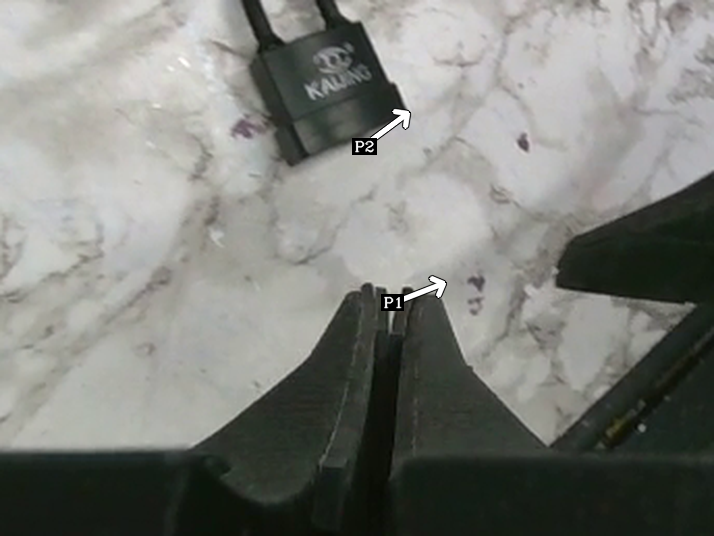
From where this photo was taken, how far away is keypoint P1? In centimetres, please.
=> Roughly 39.0 cm.
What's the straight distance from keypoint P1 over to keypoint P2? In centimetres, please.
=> Roughly 8.6 cm.
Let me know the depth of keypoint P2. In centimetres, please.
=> Roughly 35.4 cm.
